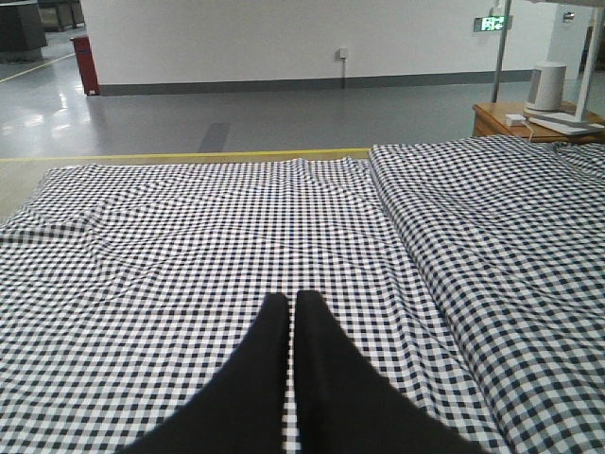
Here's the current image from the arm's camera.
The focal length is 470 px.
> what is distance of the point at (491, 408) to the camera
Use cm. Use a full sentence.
The estimated depth of the point at (491, 408) from the camera is 61.5 cm.
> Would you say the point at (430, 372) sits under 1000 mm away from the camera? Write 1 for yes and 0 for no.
1
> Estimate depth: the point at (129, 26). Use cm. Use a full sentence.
From where the picture was taken, the point at (129, 26) is about 455.6 cm away.
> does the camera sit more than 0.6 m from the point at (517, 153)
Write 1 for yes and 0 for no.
1
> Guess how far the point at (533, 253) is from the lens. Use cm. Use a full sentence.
The point at (533, 253) appears at a camera distance of 82.6 cm.
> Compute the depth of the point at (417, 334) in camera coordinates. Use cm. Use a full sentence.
The point at (417, 334) appears at a camera distance of 74.9 cm.
